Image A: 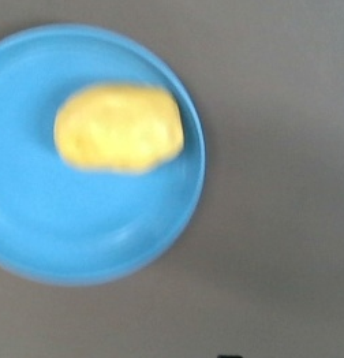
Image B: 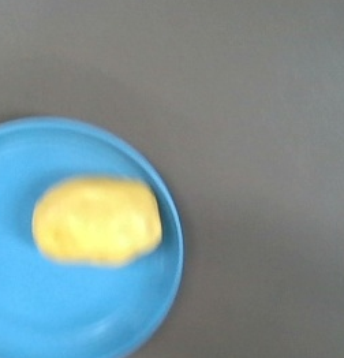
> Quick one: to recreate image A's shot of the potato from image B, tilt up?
no
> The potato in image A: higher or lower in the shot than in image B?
higher
